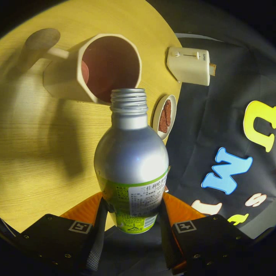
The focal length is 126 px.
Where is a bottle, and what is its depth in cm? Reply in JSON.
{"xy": [131, 161], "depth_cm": 8.0}
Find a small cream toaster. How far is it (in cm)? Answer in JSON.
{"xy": [190, 65], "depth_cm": 33.6}
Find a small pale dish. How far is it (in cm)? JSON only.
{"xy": [165, 115], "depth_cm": 50.4}
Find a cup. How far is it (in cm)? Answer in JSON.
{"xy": [95, 69], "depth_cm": 17.8}
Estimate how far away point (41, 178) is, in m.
0.194
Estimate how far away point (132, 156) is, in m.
0.081
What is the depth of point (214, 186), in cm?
63.1
